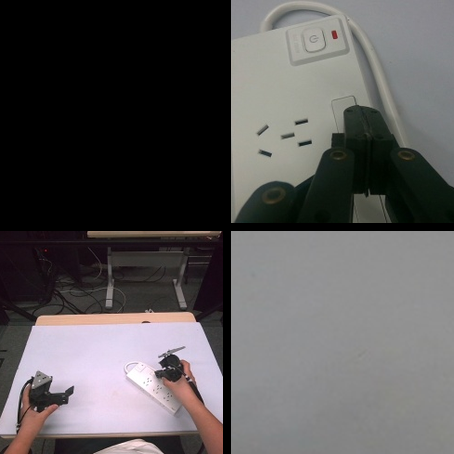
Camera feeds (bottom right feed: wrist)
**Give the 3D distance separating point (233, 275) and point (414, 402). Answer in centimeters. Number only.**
12.1

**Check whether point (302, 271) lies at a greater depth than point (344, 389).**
yes

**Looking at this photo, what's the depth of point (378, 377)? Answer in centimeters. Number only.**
19.1

